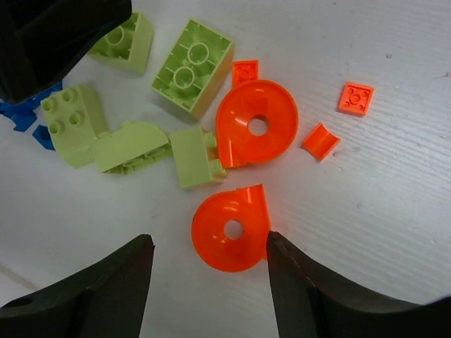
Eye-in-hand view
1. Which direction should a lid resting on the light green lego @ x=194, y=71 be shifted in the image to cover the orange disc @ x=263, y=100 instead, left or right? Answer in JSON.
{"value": "right"}
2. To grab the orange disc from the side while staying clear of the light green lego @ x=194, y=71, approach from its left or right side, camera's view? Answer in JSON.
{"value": "right"}
